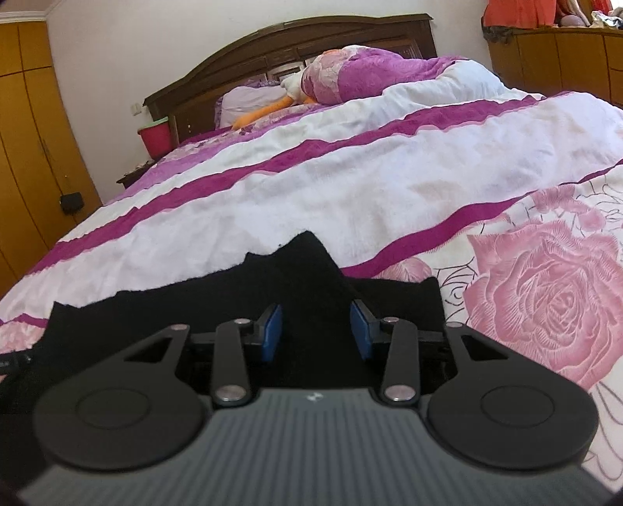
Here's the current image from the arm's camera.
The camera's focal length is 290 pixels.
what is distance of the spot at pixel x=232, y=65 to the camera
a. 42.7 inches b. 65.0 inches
b. 65.0 inches
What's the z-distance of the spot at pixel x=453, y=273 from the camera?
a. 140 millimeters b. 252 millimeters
a. 140 millimeters
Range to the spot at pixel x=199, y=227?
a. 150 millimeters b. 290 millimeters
b. 290 millimeters
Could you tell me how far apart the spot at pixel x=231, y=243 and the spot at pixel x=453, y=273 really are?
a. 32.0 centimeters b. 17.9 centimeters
b. 17.9 centimeters
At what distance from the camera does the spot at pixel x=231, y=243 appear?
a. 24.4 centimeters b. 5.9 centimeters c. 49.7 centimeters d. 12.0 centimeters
a. 24.4 centimeters
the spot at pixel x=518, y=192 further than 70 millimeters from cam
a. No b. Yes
b. Yes
